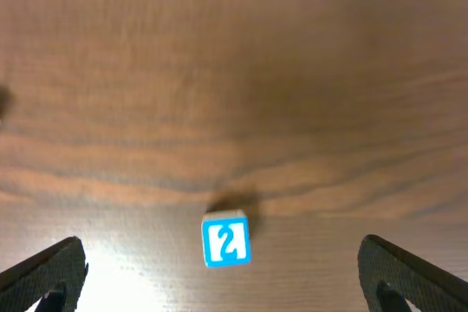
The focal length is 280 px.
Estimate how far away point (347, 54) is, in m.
0.217
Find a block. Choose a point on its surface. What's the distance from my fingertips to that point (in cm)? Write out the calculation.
Where the fingertips would meet: pixel (217, 258), depth ≈ 9.5 cm
Block: pixel (224, 225), depth ≈ 18.1 cm
Forward = object depth - fingertip depth = 18.1 - 9.5 = 8.6 cm
Right of the fingertips ≈ 0.5 cm
Down from the fingertips ≈ 1.1 cm
Straight-line distance = √(forward² + right² + down²) = √(8.6² + 0.5² + 1.1²) = 8.7 cm
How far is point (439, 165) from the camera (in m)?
0.213
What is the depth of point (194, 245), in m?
0.209
